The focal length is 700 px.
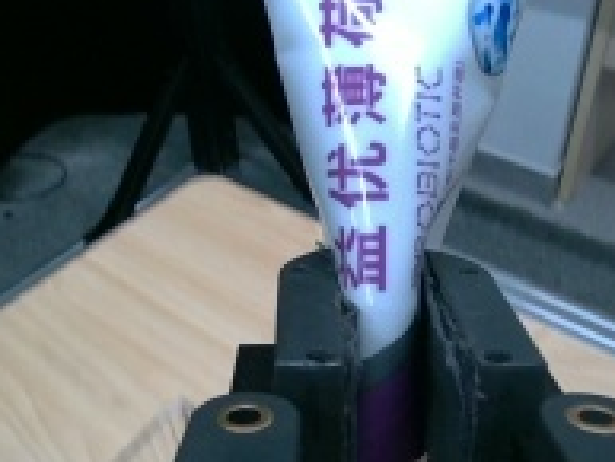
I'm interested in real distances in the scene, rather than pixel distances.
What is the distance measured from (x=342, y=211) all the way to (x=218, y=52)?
1412mm

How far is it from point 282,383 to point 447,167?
0.111 feet

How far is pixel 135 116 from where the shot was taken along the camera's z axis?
1.955 metres

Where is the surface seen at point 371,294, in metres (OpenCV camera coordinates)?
(0.008, 0.008, 0.088)

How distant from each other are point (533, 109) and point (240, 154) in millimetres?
700

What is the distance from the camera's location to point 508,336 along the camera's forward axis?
0.079m

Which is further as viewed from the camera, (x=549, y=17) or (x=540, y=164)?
(x=540, y=164)

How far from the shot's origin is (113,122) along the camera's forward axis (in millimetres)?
1942

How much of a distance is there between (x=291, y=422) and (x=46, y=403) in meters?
0.401

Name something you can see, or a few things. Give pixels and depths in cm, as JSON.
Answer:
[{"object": "white-and-purple plastic tube", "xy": [393, 87], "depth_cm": 8.4}]

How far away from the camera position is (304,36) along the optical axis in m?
0.086

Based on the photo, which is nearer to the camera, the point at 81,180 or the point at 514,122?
the point at 514,122

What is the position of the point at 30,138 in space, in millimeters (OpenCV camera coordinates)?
(-674, -224, 1708)

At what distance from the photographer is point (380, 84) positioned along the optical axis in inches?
3.29

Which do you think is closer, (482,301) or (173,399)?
(482,301)

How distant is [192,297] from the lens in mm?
493

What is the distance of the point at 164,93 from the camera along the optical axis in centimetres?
152.8

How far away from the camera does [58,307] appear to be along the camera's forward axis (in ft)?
1.614
